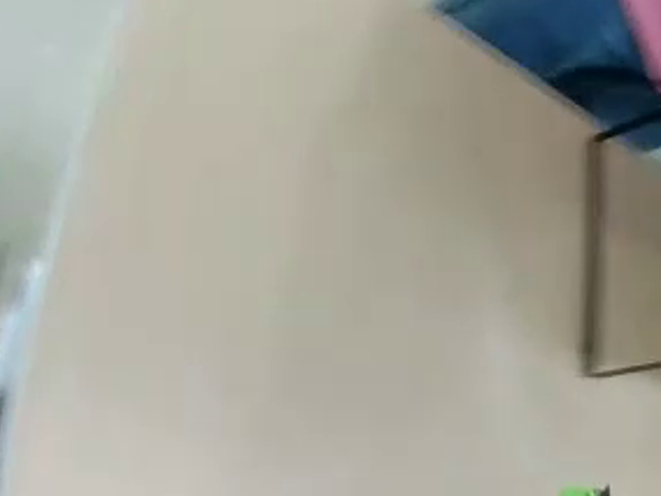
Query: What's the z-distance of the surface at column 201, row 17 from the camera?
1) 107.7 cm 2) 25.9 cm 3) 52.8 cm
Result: 3
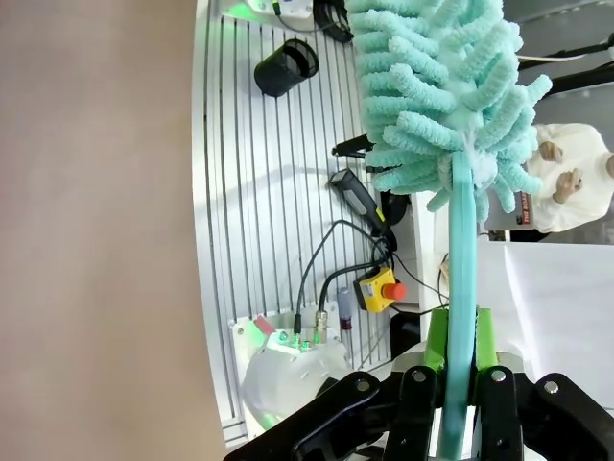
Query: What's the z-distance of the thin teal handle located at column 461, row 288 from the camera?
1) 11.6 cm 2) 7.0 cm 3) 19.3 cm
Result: 1
